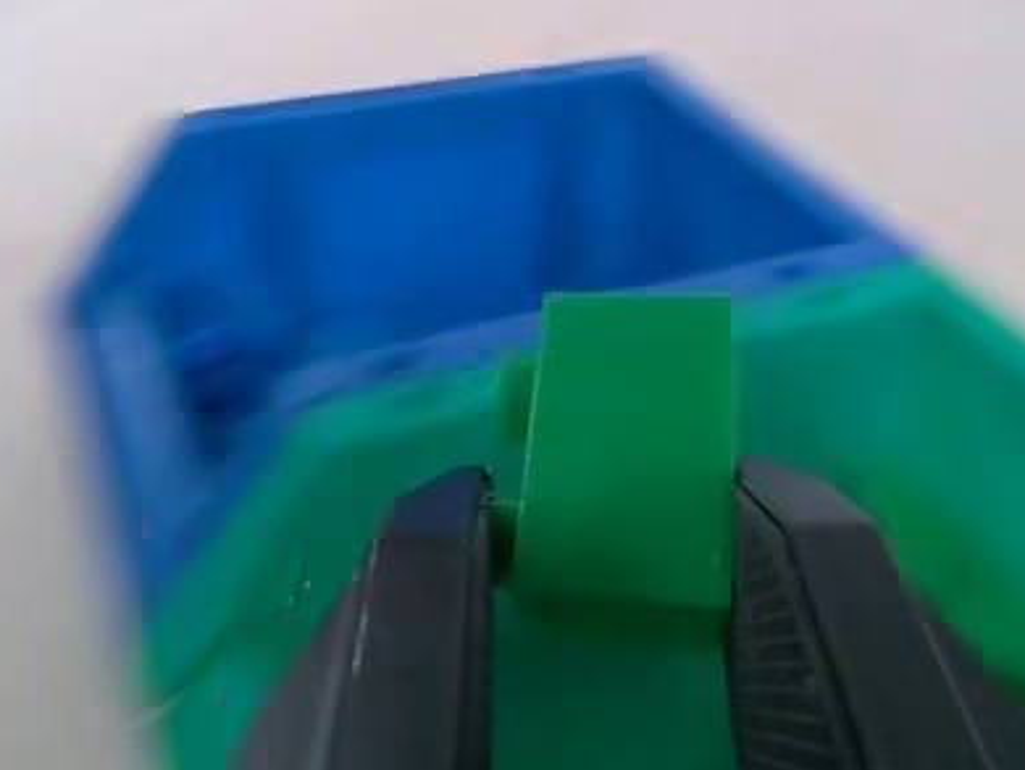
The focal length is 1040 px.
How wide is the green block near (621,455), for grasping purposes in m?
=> 0.019
